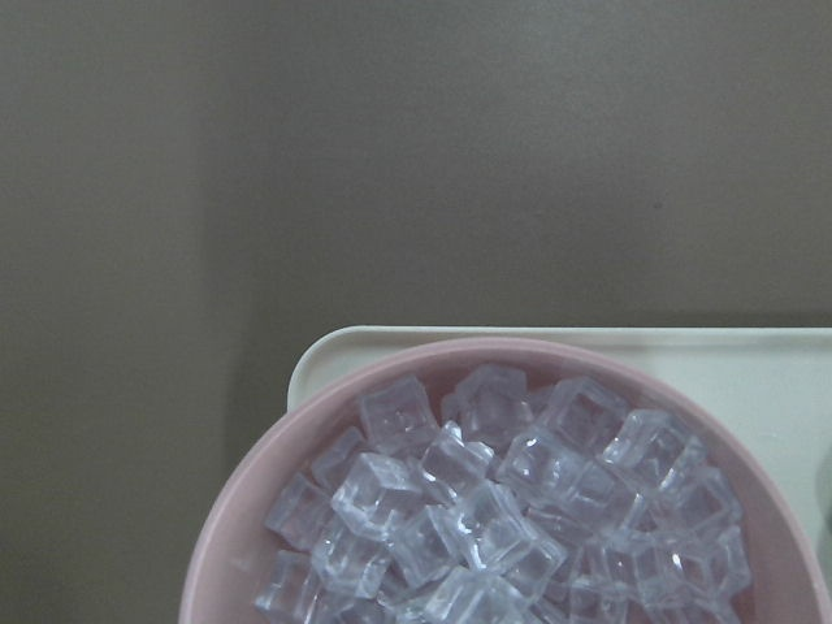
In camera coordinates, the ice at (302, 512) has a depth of 23.0 cm.
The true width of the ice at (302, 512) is 2.0 cm.
